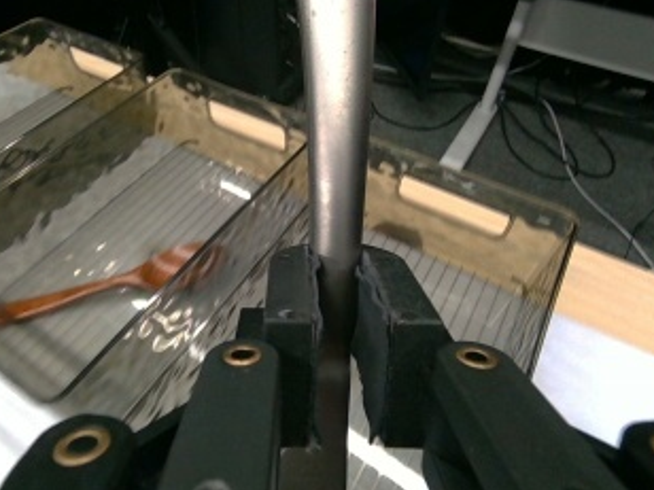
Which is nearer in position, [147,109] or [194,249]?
[194,249]

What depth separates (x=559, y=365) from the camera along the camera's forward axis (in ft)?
1.03

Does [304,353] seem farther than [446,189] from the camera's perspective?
No

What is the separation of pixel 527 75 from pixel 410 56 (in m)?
0.60

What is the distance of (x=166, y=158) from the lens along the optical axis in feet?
1.40

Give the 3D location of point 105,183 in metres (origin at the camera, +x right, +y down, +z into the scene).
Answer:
(-0.196, -0.055, 0.392)

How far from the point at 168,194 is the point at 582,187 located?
4.552 ft

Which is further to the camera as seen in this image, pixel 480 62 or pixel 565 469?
pixel 480 62

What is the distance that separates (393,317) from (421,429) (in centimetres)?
2.0

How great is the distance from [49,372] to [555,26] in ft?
5.20

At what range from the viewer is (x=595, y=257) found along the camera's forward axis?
397 millimetres

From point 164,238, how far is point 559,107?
1.70 m

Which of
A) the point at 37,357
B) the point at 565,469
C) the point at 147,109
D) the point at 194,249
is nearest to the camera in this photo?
the point at 565,469

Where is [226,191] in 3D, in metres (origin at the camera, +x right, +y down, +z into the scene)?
(-0.090, -0.047, 0.402)

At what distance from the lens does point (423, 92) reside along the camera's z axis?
1.55m

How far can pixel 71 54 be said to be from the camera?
1.468ft

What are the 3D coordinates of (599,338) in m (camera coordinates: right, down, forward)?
(0.185, 0.064, 0.331)

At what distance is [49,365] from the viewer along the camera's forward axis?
0.29 meters

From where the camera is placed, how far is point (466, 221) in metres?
0.35

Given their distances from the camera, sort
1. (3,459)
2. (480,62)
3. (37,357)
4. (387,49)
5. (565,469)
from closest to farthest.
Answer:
(565,469)
(3,459)
(37,357)
(387,49)
(480,62)

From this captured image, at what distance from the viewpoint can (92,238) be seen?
362 mm

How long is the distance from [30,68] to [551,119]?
161.8cm

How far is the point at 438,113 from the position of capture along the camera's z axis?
1.64m
